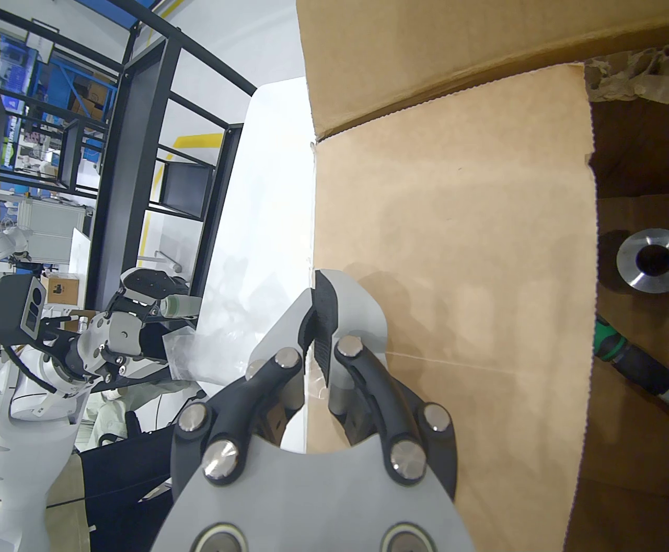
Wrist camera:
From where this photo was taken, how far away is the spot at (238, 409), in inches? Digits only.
2.7
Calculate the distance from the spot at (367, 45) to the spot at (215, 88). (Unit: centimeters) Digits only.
217.7
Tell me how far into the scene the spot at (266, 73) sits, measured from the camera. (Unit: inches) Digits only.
56.8
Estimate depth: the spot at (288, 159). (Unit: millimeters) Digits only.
401
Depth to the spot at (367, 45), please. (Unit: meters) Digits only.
0.119
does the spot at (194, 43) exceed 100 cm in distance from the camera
No
